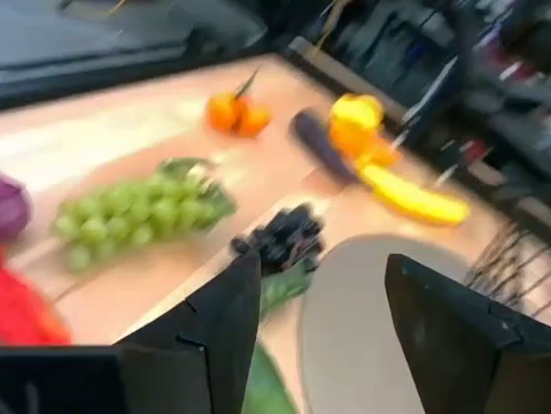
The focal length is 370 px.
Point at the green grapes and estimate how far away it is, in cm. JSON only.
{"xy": [133, 213], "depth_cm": 27.4}
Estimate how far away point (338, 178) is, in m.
0.524
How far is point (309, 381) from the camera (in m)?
0.289
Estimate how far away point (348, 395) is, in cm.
29.4
